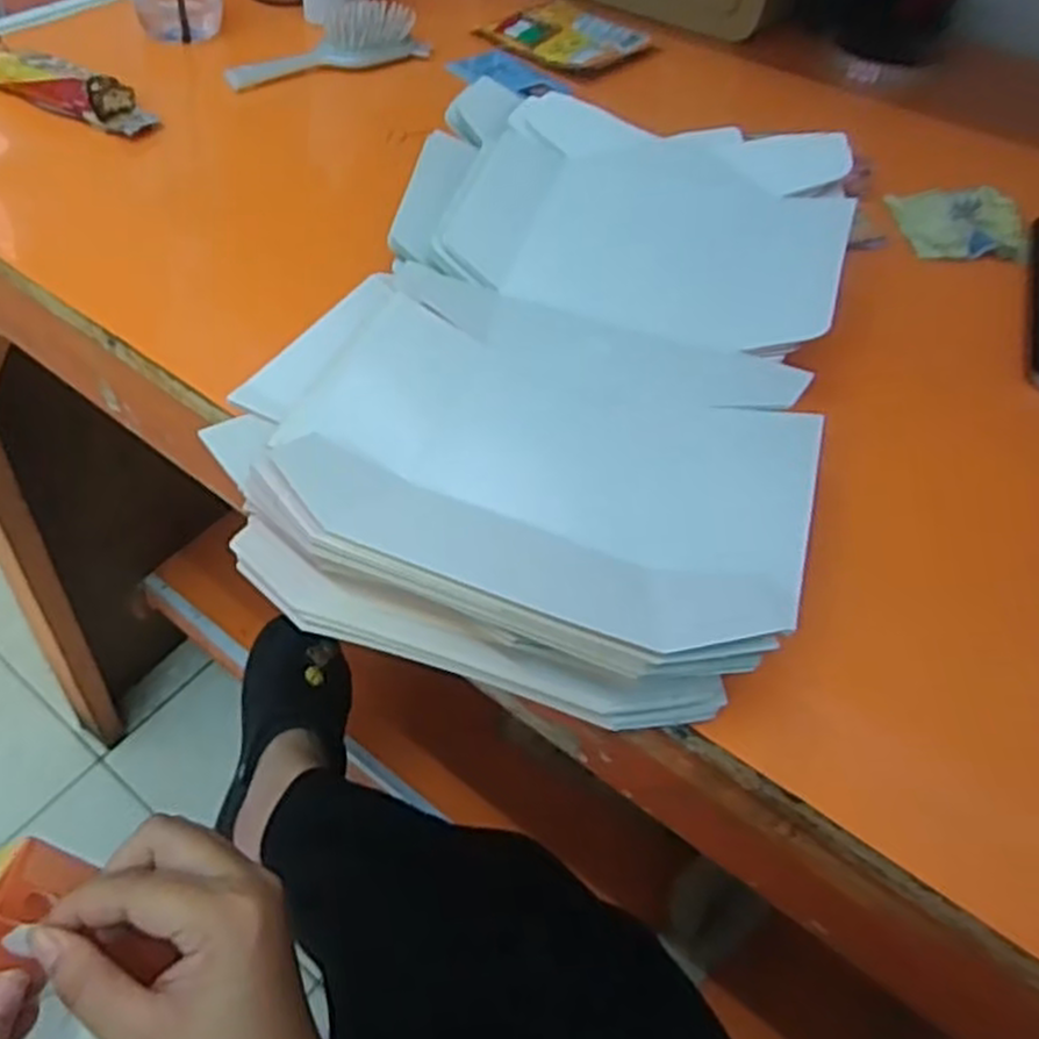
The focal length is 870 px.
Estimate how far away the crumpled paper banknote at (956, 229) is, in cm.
50.3
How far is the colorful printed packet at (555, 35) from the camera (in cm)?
66.9
